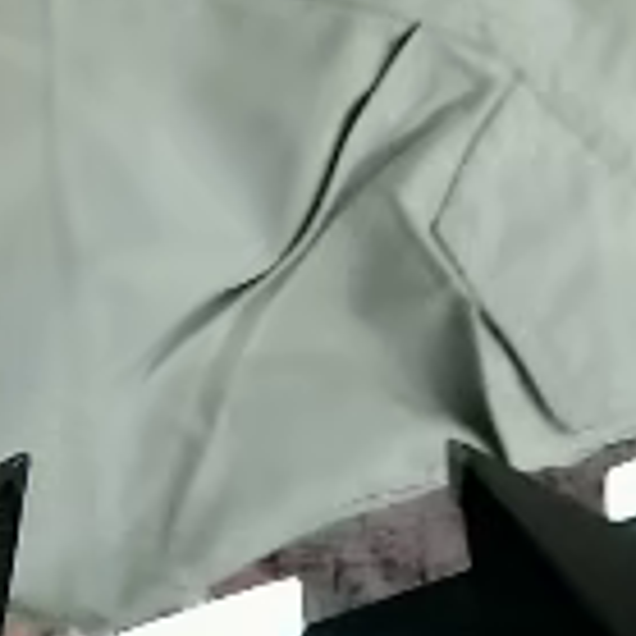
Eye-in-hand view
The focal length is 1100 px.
Find how much deeper the spot at pixel (377, 98) is than the spot at pixel (84, 112) in this image.
1. 3.1 centimetres
2. 4.6 centimetres
Answer: 1
Find how much deeper the spot at pixel (624, 450) is than the spot at pixel (313, 450) in this image.
1. 0.6 centimetres
2. 2.7 centimetres
3. 5.9 centimetres
4. 1.3 centimetres
Answer: 3
Find how much deeper the spot at pixel (478, 167) is than the spot at pixel (102, 290) in this image.
1. 3.8 centimetres
2. 2.7 centimetres
Answer: 1
Tell me how far into the scene the spot at pixel (583, 25) sits, measured from the camera.
1. 2.5 centimetres
2. 5.5 centimetres
3. 12.0 centimetres
4. 26.2 centimetres
Answer: 4
what's the real distance the spot at pixel (478, 167) to the spot at pixel (377, 98)
1. 2.0 centimetres
2. 3.2 centimetres
3. 1.2 centimetres
Answer: 2
